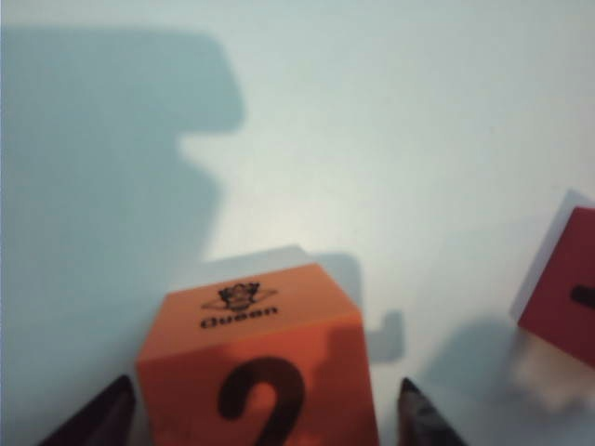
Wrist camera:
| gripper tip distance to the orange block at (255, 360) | 1.1 cm. |
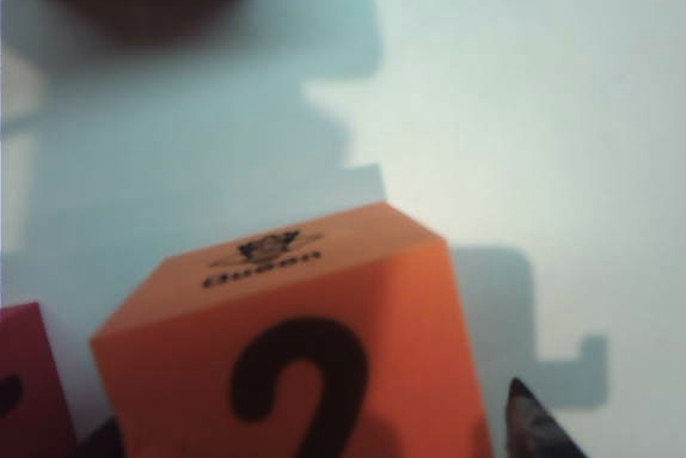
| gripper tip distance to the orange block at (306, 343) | 2.8 cm. |
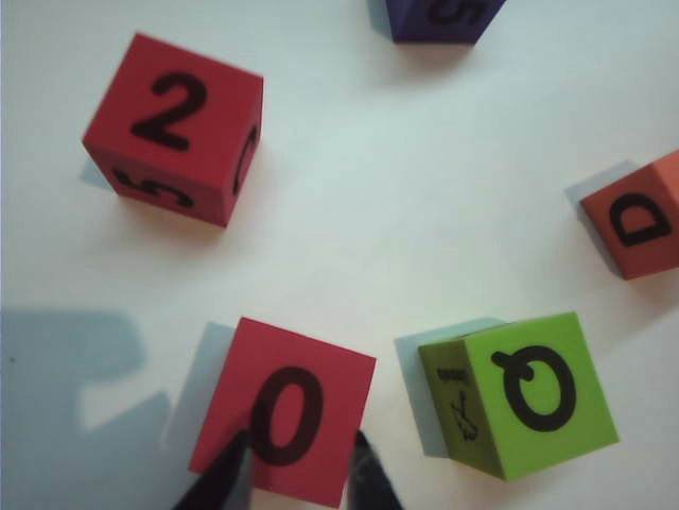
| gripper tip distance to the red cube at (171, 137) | 12.7 cm. |
